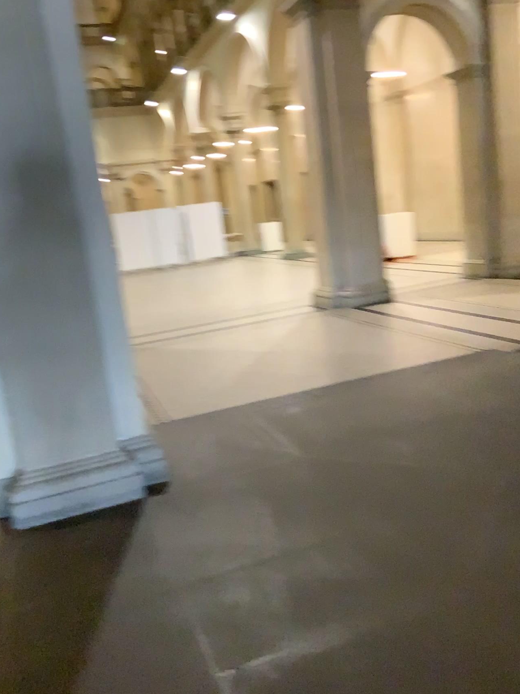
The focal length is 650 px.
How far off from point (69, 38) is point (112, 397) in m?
1.99

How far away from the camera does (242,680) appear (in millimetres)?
2191

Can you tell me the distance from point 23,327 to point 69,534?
1.12 m

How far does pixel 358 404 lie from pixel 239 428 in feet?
3.01

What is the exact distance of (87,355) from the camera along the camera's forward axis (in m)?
3.62

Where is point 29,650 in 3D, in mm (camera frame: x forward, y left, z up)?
(2487, 880, -1159)

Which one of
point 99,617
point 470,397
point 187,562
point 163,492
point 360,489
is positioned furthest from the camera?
point 470,397

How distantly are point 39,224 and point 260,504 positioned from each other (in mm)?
1904

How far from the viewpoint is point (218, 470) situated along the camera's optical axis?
158 inches

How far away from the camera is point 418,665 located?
2.17 m

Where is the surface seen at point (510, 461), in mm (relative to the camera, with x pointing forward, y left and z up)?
(3564, -1367, -627)

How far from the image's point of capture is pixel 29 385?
11.6 feet

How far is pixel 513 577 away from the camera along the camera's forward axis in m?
2.57

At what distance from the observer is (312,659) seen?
225 centimetres

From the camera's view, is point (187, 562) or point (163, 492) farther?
point (163, 492)

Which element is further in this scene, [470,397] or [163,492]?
[470,397]

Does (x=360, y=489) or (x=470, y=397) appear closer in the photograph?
(x=360, y=489)

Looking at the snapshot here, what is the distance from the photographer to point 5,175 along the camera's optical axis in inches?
130

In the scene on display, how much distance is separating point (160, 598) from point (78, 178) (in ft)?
7.30

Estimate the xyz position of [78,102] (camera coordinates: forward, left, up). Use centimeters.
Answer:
(353, 100, 134)

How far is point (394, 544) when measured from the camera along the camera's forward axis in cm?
291

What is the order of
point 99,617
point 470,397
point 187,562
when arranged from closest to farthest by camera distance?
point 99,617 < point 187,562 < point 470,397

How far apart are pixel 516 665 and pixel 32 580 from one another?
2.06 metres
